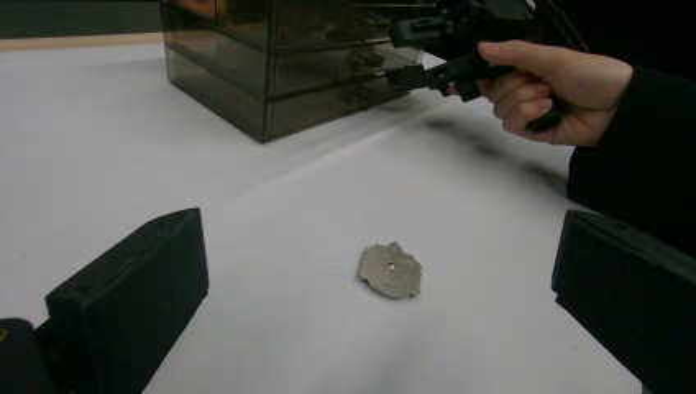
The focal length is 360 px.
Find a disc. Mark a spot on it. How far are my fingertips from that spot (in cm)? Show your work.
Where the fingertips would meet: pixel (380, 217), depth ≈ 11.2 cm
Disc: pixel (389, 271), depth ≈ 19.7 cm
Forward = object depth − fingertip depth = 19.7 − 11.2 = 8.5 cm
Right of the fingertips ≈ 1.3 cm
Down from the fingertips ≈ 3.5 cm
Total distance = √(forward² + right² + down²) = √(8.5² + 1.3² + 3.5²) = 9.3 cm
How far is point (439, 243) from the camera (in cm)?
22.9
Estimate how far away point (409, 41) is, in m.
0.297
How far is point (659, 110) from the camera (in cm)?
25.4
